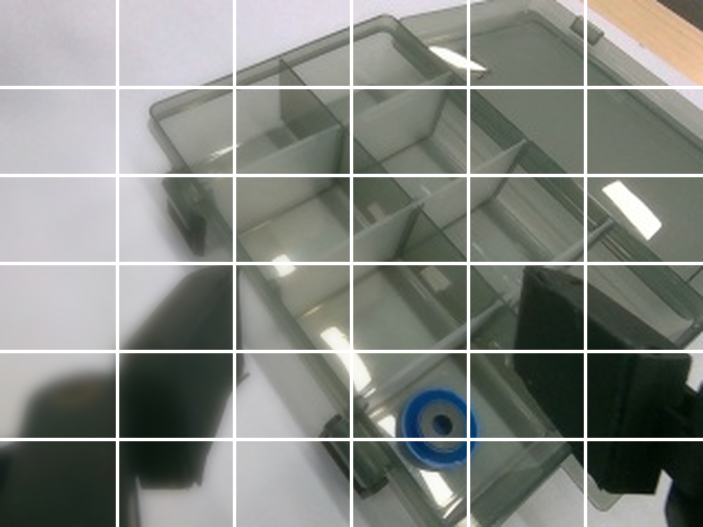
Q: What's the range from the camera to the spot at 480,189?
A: About 21.5 cm
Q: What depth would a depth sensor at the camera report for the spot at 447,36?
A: About 28.2 cm
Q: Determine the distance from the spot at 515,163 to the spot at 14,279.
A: About 22.0 cm
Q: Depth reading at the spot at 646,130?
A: About 27.7 cm
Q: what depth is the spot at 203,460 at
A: About 7.3 cm
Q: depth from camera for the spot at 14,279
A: About 19.2 cm
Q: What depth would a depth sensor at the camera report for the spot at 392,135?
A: About 23.2 cm
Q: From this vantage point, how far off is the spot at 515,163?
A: About 21.5 cm
